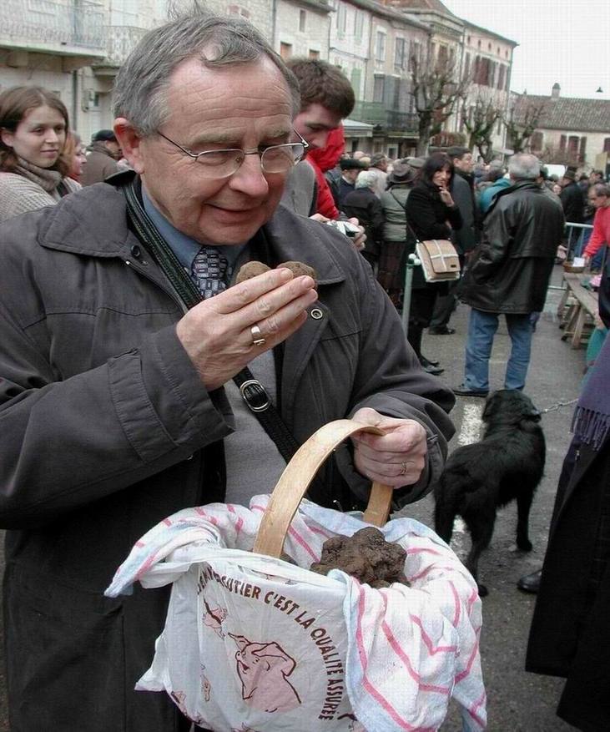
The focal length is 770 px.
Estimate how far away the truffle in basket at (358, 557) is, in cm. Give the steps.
Endpoints: (322, 545), (405, 567)
Physical span ≈ 13.6 cm
Span in the image = √((405 - 322)² + (567 - 545)²) = 86 px
Depth = focal length · physical span / span in the image = 770 · 13.6 / 86 = 121.8 cm
